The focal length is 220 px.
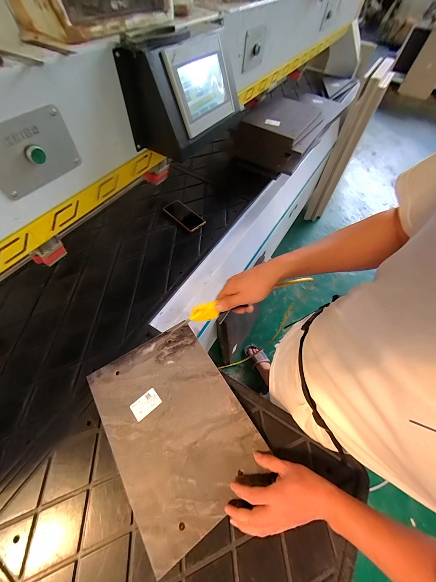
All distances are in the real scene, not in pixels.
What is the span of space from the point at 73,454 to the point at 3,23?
0.756 metres

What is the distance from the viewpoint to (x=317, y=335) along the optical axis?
0.394 metres

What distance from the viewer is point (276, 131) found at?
96.6 centimetres

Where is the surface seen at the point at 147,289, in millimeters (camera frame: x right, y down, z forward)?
(-215, -4, 684)

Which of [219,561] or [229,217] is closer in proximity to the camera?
[219,561]

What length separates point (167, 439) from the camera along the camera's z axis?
466mm

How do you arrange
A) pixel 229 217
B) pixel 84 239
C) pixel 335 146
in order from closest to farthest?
pixel 84 239 → pixel 229 217 → pixel 335 146

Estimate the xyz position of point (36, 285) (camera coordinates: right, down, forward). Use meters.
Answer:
(-0.558, -0.017, 0.688)

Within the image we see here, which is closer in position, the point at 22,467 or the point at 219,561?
the point at 219,561

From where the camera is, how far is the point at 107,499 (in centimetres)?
43.4

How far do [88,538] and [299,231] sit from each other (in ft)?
7.123

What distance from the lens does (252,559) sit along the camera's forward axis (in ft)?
1.281

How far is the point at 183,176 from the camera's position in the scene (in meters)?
0.976

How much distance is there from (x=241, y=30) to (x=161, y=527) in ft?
4.135

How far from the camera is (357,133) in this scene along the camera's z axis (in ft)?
5.232

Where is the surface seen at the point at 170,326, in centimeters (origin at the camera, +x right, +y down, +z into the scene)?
(-14.5, 10.7, 67.6)

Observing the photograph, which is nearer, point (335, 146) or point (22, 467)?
point (22, 467)

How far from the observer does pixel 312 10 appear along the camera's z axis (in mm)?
1012

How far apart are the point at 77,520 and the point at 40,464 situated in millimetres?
132

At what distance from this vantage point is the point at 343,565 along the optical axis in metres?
0.390

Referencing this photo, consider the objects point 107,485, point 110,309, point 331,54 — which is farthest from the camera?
point 331,54

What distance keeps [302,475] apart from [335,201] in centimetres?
258.2

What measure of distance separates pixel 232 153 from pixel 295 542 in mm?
1247
